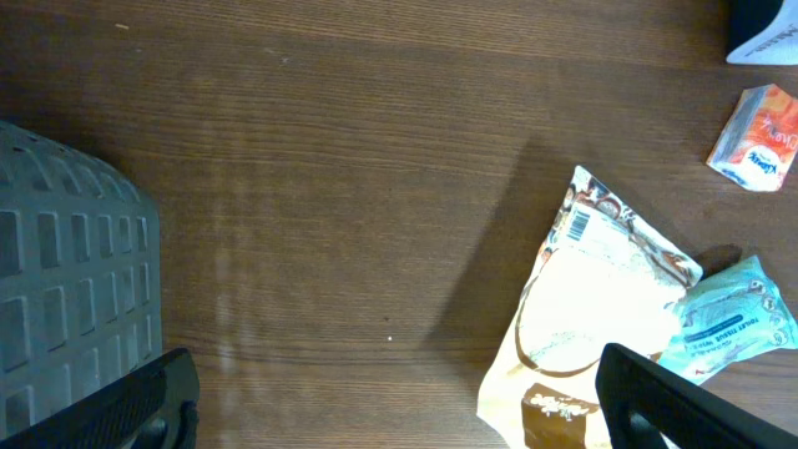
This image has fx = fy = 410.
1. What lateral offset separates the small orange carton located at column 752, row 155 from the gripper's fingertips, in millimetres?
About 289 mm to the right.
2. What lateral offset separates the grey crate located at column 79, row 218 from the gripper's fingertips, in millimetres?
About 171 mm to the left.
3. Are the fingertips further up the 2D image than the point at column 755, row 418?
Yes.
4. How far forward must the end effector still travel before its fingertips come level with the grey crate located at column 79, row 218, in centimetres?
12.2 cm ahead.
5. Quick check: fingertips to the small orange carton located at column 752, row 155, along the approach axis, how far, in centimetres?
About 25.1 cm, forward only.
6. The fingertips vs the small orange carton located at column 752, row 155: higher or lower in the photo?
In the photo, the fingertips appear lower than the small orange carton located at column 752, row 155.
